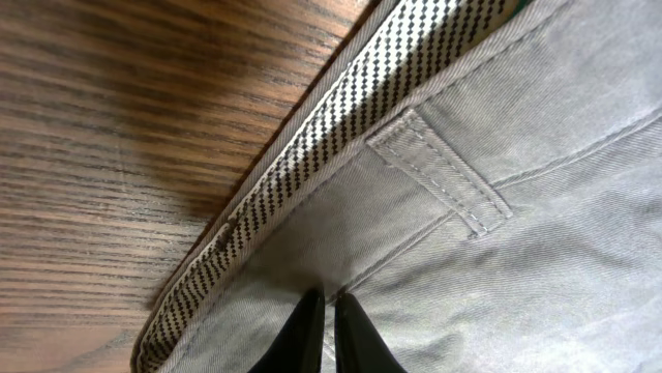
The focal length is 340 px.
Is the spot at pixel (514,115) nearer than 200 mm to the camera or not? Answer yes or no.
Yes.

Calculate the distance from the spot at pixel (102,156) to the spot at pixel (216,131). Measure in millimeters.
Around 24 mm.

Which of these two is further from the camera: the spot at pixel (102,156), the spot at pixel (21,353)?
The spot at pixel (21,353).

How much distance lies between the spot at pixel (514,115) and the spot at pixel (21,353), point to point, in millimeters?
Around 146 mm.

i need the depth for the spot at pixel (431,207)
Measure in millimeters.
Around 83 mm.

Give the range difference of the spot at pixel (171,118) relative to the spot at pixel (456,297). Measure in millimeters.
Around -33 mm.

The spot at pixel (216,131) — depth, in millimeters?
Around 71 mm.

